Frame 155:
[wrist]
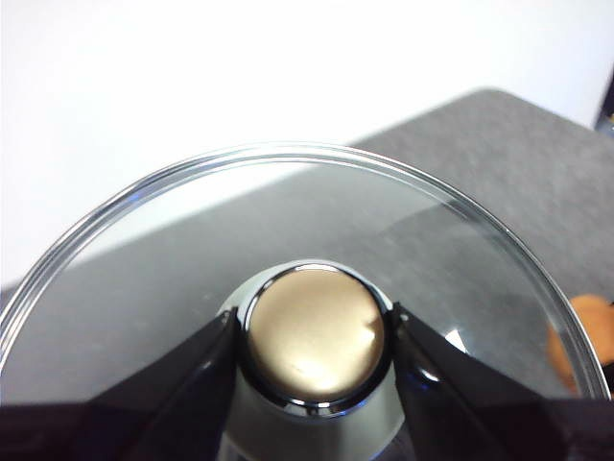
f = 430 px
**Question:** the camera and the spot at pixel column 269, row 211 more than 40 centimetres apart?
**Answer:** Yes

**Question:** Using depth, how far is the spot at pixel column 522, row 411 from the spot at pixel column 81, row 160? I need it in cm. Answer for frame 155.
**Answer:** Approx. 71.1 centimetres

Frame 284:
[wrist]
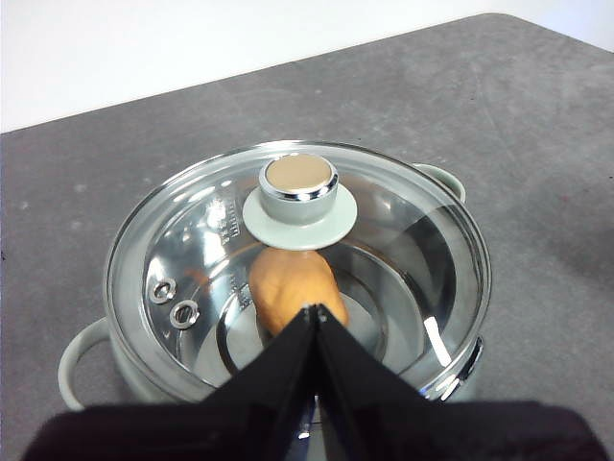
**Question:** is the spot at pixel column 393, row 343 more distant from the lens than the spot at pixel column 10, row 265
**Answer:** No

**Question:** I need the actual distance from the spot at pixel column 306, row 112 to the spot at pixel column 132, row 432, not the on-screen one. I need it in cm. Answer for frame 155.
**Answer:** Approx. 80.0 centimetres

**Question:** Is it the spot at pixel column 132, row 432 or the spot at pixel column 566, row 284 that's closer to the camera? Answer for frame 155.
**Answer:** The spot at pixel column 132, row 432

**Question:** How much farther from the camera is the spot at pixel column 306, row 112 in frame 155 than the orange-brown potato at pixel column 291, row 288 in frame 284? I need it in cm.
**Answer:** 52.8 centimetres

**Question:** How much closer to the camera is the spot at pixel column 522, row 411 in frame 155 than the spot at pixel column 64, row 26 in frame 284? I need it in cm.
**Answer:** 54.2 centimetres

